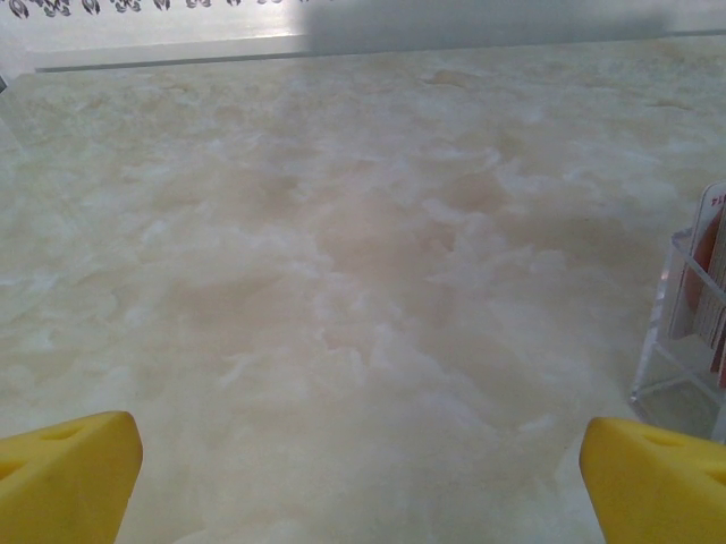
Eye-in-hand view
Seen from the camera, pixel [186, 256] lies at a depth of 228 mm.
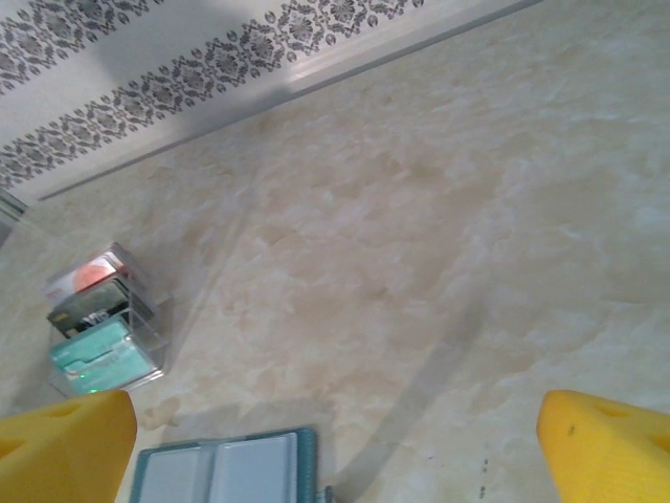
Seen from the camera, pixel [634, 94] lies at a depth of 338 mm.
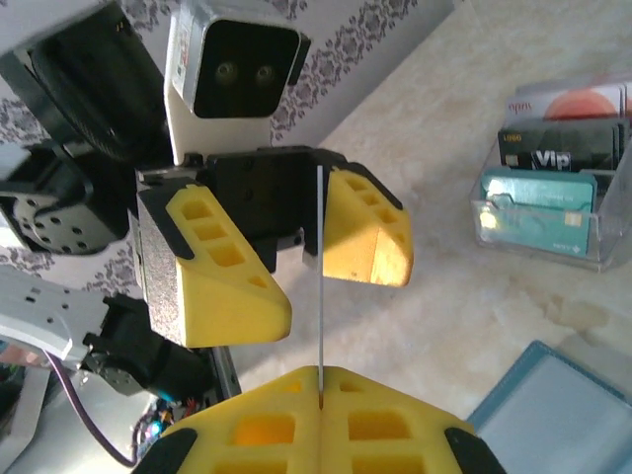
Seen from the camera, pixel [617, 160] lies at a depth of 270 mm.
